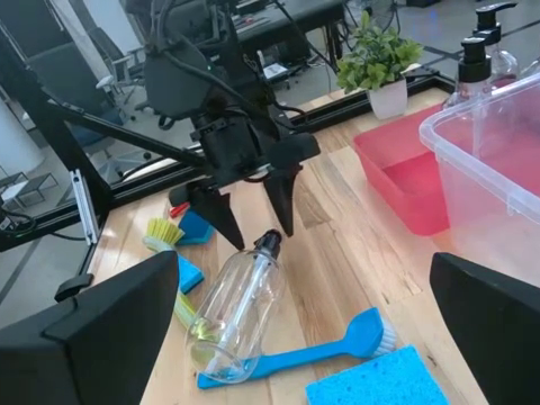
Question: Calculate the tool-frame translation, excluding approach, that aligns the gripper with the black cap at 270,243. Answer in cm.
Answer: Left: 1.3 centimeters and down: 13.9 centimeters.

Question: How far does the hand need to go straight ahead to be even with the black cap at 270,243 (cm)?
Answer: Roughly 29.0 centimeters.

